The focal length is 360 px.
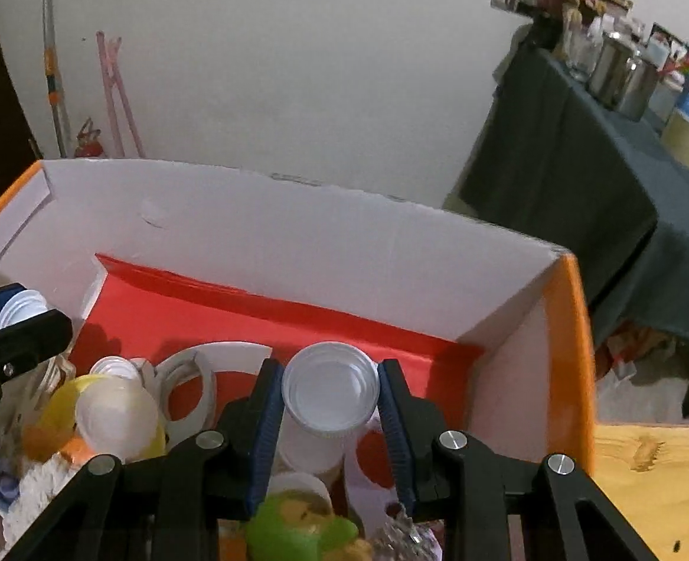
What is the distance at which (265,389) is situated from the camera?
0.325 ft

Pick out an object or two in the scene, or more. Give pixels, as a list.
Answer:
- dark-clothed side table (685, 230)

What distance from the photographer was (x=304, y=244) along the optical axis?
165 mm

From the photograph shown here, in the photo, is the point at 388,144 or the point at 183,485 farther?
the point at 388,144

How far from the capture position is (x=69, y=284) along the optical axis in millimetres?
196

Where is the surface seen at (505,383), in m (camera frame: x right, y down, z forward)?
(0.079, 0.051, 0.162)

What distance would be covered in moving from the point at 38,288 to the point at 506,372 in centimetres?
27.2

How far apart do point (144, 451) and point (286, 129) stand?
105.6 cm

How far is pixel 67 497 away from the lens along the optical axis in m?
0.049

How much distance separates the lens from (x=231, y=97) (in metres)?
0.956

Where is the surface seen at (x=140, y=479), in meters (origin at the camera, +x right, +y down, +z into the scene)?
(-0.046, 0.046, 0.064)

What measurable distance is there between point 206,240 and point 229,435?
122 mm

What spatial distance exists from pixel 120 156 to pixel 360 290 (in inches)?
55.30

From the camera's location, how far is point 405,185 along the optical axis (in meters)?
1.143

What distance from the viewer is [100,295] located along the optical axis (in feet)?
0.724

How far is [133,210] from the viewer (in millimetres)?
170

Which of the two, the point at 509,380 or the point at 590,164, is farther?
the point at 590,164

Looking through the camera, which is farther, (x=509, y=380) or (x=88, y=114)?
(x=88, y=114)
